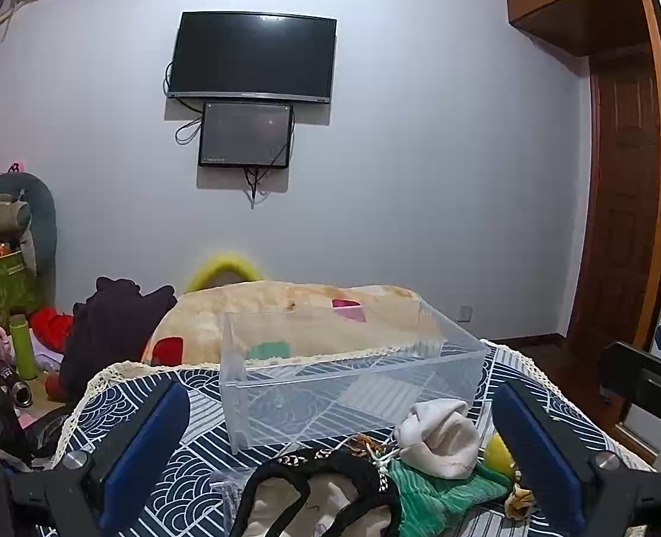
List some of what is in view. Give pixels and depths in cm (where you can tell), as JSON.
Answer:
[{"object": "cream rolled sock", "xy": [440, 439], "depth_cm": 24.5}, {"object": "clear plastic bin", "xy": [348, 379]}, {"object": "black-trimmed cream garment", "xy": [308, 534], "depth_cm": 17.4}]

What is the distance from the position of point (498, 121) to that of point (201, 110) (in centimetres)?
155.1

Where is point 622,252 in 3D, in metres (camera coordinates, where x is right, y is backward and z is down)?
(1.728, -1.665, -0.110)

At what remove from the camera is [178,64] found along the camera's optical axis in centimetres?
134.1

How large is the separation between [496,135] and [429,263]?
0.82 meters

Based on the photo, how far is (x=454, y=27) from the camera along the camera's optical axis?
5.274 ft

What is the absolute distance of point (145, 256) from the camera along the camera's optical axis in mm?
1560

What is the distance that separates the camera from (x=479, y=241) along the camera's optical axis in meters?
1.91

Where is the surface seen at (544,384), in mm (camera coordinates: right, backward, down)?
(266, -382, 143)

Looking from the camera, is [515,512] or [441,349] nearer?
[515,512]

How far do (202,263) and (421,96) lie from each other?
1.35 meters

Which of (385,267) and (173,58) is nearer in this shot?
(173,58)

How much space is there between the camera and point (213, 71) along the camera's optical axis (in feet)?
4.53

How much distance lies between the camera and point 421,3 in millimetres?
1542

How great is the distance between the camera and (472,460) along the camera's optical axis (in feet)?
0.77

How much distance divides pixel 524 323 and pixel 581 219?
0.81 metres

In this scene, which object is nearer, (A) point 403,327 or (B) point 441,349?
(B) point 441,349

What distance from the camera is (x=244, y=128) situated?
1.47 meters
